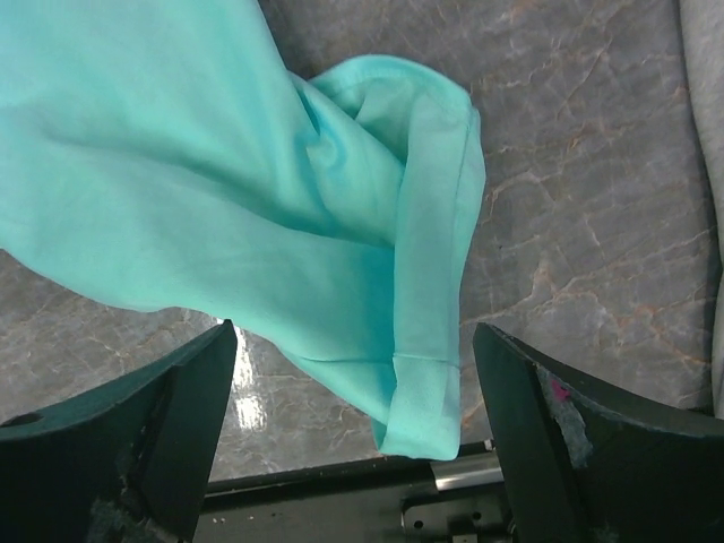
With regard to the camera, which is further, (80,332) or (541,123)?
(80,332)

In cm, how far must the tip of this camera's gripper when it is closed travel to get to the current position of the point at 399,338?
6.8

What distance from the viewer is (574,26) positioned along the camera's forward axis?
25.7cm

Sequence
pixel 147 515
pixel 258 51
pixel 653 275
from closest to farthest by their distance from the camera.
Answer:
pixel 147 515 → pixel 258 51 → pixel 653 275

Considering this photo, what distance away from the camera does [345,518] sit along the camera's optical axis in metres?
0.309

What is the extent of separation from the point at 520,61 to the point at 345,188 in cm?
12.9

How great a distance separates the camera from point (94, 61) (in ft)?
0.784

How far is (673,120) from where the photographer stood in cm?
26.5

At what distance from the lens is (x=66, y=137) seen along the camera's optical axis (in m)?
0.240

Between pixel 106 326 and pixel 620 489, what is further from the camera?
pixel 106 326

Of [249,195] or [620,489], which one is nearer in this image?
[620,489]

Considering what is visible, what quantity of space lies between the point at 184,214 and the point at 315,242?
2.66 inches

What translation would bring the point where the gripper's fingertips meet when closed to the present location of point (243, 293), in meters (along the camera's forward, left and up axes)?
(0.065, 0.054, 0.011)

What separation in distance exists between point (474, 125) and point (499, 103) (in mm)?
37

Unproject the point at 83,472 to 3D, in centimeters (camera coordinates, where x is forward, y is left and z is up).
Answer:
(6.7, 4.3, -3.1)

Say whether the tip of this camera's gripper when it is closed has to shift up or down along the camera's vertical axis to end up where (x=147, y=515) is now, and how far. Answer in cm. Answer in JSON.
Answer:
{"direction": "down", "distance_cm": 2.8}

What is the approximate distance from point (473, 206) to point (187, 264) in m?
0.152

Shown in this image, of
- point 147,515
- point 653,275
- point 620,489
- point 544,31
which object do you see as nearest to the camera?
point 620,489

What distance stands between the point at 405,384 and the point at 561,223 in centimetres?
15.0

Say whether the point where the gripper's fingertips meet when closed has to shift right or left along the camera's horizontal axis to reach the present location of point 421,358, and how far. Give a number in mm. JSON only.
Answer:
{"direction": "right", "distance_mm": 31}

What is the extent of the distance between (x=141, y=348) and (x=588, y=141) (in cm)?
31.2

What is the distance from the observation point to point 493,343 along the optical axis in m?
0.129

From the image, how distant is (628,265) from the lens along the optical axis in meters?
0.280

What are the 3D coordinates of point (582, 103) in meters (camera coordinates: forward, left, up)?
(0.264, -0.134, 0.102)

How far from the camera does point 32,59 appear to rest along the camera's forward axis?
0.791 feet

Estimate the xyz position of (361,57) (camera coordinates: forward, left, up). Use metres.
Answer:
(0.254, -0.001, 0.124)

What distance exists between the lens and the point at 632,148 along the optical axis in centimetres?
26.8
